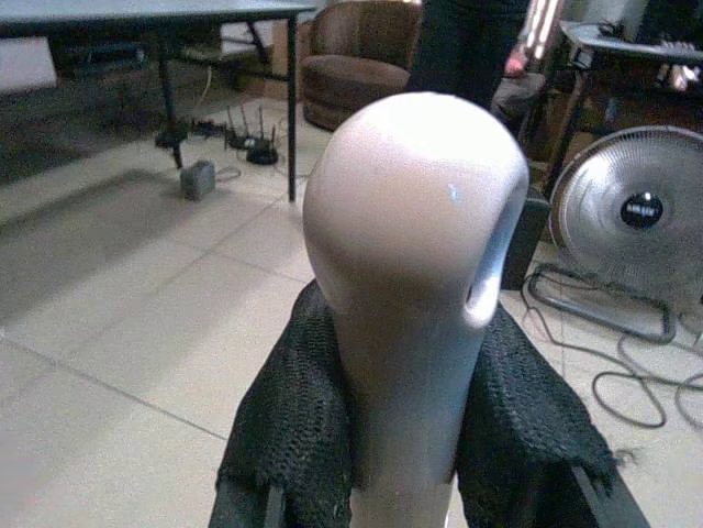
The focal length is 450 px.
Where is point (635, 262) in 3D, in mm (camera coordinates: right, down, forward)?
(708, -7, 1125)

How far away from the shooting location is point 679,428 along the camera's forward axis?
0.912 meters

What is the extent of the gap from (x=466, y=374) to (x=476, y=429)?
12mm

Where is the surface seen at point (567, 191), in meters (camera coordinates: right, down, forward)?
(0.544, -0.188, 1.144)

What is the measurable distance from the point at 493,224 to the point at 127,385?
3.153 feet

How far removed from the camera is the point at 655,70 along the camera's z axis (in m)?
1.211

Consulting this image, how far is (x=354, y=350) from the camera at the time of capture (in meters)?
0.061

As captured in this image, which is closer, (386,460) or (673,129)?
(386,460)

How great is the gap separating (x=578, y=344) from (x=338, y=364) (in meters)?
1.172

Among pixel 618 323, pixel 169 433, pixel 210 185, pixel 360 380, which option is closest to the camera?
pixel 360 380

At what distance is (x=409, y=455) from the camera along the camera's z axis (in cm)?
7.0

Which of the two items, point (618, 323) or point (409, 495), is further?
point (618, 323)

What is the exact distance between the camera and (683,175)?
3.379 ft

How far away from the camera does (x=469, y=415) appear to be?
7.0 centimetres

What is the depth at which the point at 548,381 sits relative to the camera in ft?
0.215

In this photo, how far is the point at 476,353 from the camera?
0.062m
